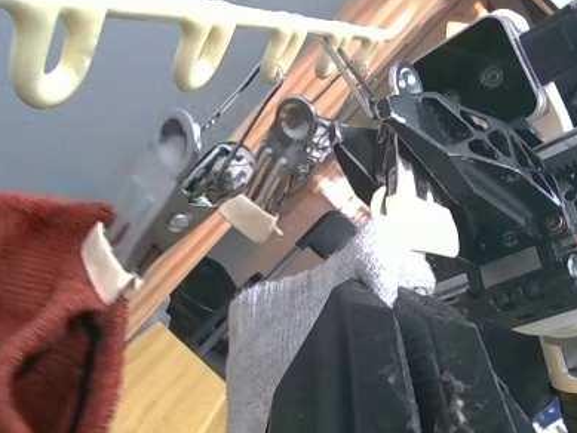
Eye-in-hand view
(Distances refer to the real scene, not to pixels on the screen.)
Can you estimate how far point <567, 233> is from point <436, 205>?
About 5.2 cm.
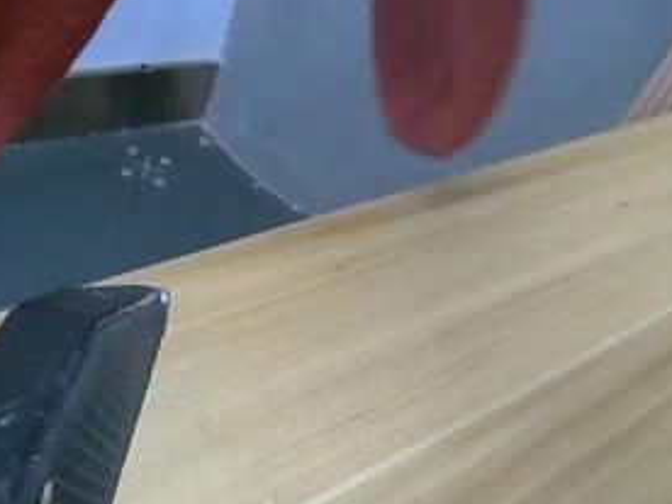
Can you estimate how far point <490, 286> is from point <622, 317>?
About 5.6 cm.
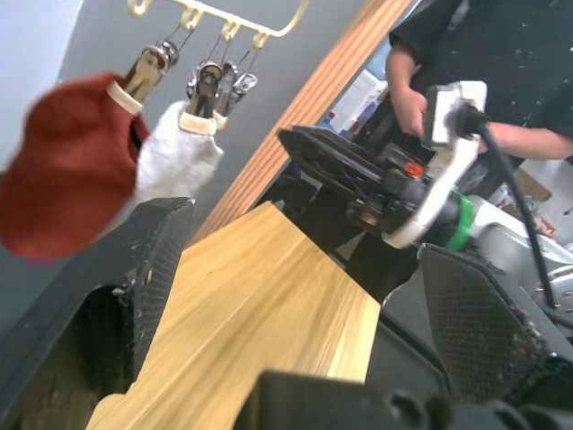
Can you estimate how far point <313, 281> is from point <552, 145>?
About 67.7 cm.
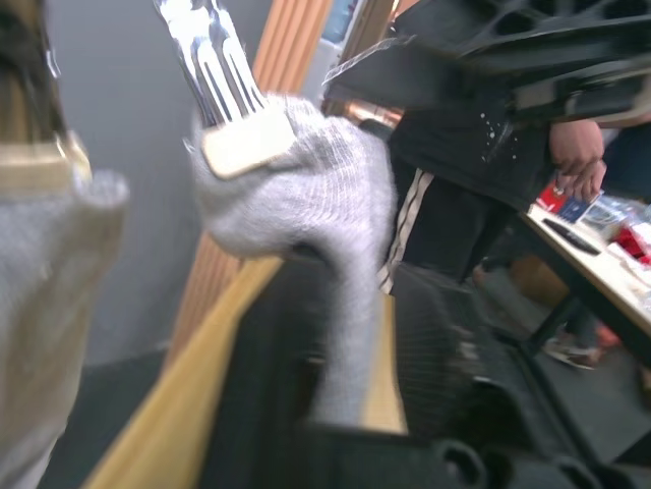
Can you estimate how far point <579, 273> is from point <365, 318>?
About 85.0 cm.
